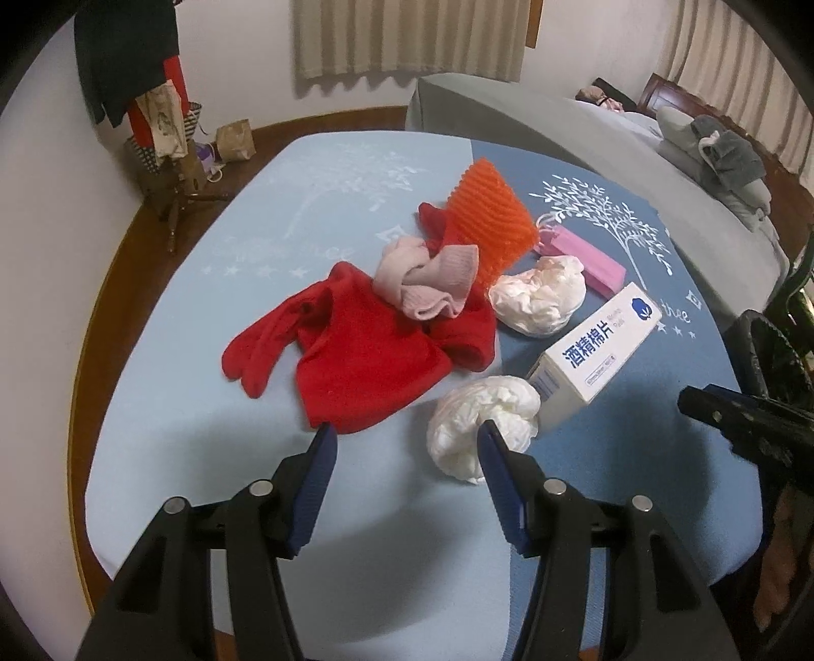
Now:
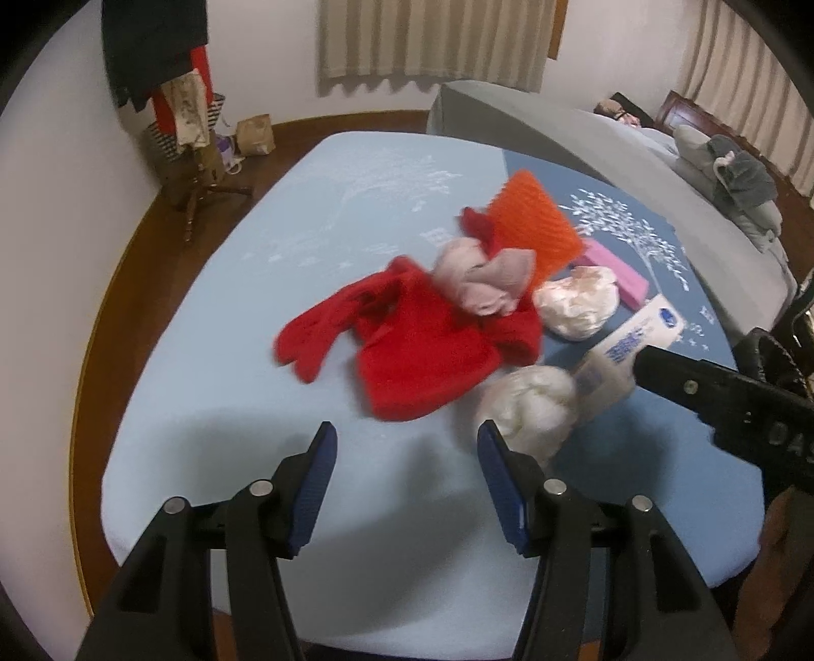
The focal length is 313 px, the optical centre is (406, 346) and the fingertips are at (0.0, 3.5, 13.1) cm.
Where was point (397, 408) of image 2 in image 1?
[341, 420]
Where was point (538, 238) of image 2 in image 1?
[492, 230]
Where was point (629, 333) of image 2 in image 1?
[593, 329]
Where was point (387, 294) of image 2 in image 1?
[323, 304]
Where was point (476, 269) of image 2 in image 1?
[416, 270]
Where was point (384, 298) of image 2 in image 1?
[320, 309]
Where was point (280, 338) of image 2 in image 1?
[226, 354]
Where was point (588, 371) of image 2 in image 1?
[542, 375]
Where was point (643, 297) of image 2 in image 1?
[619, 285]
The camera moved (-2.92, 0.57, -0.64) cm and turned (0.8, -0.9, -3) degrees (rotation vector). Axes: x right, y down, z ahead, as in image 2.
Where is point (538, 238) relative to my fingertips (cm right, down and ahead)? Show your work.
In image 1: (492, 230)
Lens distortion: too large to triangulate
Depth ≈ 20.1 cm
Right of the camera ≈ 9.4 cm
Down from the camera ≈ -7.8 cm
Offset = (right, down, depth) - fingertips = (9.4, -7.8, 20.1) - (0.0, 3.5, 13.1) = (9.4, -11.3, 7.0) cm
Would the fingertips close on that exact spot? no
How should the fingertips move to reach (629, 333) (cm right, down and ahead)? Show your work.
In image 1: (593, 329)
Lens distortion: too large to triangulate
Depth ≈ 14.3 cm
Right of the camera ≈ 12.5 cm
Down from the camera ≈ -0.7 cm
Offset = (right, down, depth) - fingertips = (12.5, -0.7, 14.3) - (0.0, 3.5, 13.1) = (12.5, -4.2, 1.2) cm
Would the fingertips close on that exact spot? no
